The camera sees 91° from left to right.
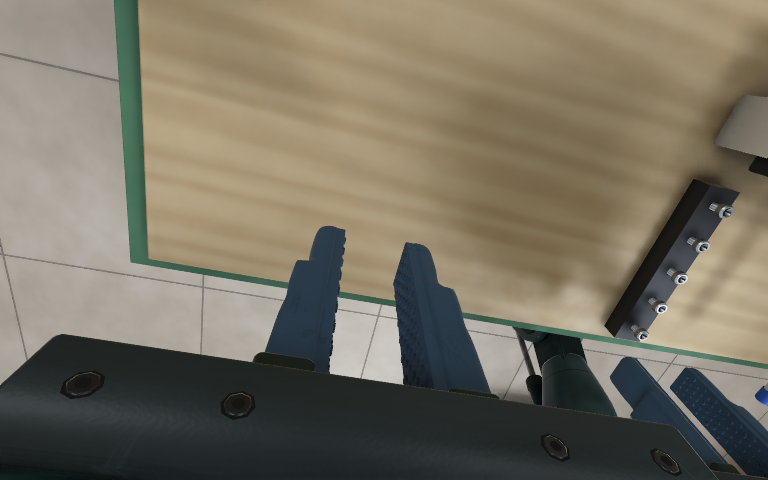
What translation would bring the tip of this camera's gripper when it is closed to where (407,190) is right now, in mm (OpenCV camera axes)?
(21, -39, 92)

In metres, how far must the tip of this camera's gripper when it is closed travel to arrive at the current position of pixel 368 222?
0.102

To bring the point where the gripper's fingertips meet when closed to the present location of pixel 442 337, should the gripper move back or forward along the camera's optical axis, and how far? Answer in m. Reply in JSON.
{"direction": "back", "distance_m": 0.053}

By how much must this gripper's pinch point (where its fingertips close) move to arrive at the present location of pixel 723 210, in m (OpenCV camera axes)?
(0.215, -0.025, 0.081)

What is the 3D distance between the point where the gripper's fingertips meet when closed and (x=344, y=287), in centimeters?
12.8

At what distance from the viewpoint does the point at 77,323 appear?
1.327 meters

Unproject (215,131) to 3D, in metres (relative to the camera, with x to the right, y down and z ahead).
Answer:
(-0.099, -0.064, 0.223)

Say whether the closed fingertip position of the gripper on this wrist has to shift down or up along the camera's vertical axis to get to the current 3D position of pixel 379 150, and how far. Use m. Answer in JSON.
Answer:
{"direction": "up", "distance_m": 0.062}

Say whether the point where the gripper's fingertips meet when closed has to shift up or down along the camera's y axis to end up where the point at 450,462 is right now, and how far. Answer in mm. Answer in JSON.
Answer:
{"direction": "down", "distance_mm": 26}

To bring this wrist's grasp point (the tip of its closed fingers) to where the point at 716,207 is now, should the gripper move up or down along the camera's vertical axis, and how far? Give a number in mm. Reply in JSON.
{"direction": "up", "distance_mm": 27}

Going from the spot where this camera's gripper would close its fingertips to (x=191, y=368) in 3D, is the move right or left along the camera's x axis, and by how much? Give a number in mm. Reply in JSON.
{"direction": "left", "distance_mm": 24}

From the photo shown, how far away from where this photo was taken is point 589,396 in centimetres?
63.0

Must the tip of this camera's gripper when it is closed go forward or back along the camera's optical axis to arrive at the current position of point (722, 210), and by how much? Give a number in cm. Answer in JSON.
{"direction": "forward", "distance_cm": 8.1}

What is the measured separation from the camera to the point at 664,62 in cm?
21.7

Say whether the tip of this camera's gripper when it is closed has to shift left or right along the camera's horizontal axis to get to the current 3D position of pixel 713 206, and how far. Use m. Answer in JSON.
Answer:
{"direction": "right", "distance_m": 0.216}

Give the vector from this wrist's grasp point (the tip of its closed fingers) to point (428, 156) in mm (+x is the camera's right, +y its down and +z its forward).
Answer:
(33, -59, 82)

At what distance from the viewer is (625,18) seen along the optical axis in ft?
0.675
